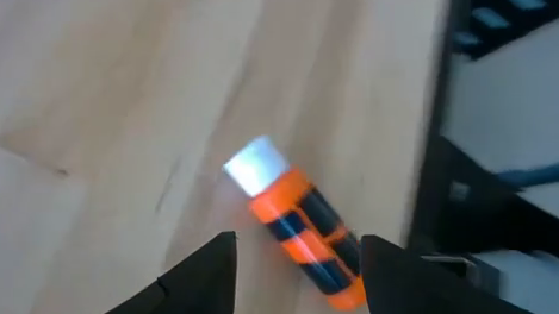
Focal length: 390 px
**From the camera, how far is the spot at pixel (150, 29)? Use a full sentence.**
The range from the camera to the spot at pixel (150, 29) is 21.1 cm.

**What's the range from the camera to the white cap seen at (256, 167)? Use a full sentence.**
The distance between the camera and the white cap seen at (256, 167) comes out to 19.0 cm.

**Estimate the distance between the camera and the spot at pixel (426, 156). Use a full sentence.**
From the viewpoint of this photo, the spot at pixel (426, 156) is 27.8 cm away.

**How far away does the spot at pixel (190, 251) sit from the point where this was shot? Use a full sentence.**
The spot at pixel (190, 251) appears at a camera distance of 19.0 cm.

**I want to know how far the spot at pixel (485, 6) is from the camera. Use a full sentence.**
In this image, the depth of the spot at pixel (485, 6) is roughly 49.4 cm.

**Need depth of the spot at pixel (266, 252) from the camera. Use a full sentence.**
The spot at pixel (266, 252) lies at roughly 20.8 cm from the camera.

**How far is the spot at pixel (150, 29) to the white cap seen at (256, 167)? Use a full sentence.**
Between the spot at pixel (150, 29) and the white cap seen at (256, 167), the distance is 9.7 cm.

